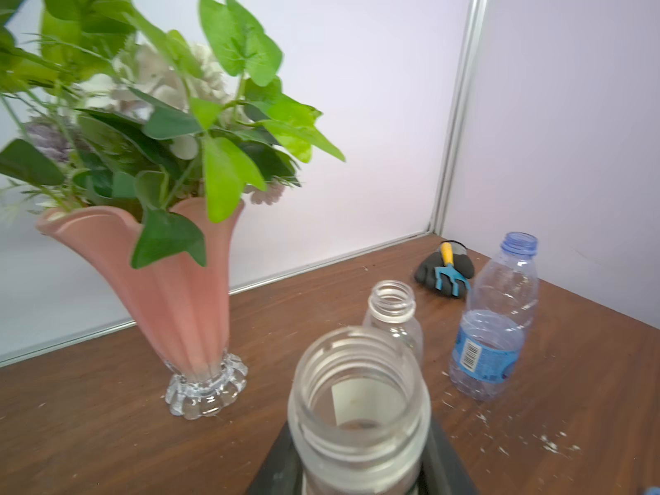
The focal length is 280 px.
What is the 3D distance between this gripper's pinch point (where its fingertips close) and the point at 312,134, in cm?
17.1

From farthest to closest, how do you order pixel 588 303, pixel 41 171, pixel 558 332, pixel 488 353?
pixel 588 303
pixel 558 332
pixel 488 353
pixel 41 171

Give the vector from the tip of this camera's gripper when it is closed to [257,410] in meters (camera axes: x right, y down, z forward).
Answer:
(-0.091, 0.121, 0.227)

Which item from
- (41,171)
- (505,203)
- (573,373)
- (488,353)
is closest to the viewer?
(41,171)

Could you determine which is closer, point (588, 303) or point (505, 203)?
point (588, 303)

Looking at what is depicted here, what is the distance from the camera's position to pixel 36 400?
0.342m

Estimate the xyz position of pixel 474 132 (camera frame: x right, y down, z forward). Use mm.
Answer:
(348, -254, 659)

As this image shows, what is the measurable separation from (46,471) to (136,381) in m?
0.103

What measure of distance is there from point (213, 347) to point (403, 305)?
8.09 inches

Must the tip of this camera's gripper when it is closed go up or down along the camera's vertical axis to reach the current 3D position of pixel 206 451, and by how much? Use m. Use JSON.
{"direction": "down", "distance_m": 0.138}

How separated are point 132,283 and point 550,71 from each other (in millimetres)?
723

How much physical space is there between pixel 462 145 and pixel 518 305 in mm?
538

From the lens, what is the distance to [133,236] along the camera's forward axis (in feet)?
0.676

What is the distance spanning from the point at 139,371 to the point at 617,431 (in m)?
0.592

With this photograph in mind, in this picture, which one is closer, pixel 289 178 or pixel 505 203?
pixel 289 178

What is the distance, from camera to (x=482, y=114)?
637mm

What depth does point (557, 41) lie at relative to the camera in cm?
50.0

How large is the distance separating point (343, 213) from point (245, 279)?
0.813ft

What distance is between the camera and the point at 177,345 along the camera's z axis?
278 mm

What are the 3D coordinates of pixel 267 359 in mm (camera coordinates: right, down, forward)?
(-87, 148, 386)

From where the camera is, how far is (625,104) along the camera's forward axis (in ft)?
1.437

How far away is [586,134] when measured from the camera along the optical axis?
0.486 metres

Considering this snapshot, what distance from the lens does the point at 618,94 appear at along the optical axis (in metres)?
0.443

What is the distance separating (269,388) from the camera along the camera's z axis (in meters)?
0.345

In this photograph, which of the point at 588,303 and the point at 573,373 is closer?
the point at 573,373

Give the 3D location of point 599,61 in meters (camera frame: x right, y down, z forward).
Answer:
(0.455, -0.293, 0.457)

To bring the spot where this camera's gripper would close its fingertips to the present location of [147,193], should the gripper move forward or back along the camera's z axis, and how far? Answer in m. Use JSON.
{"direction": "forward", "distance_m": 0.076}
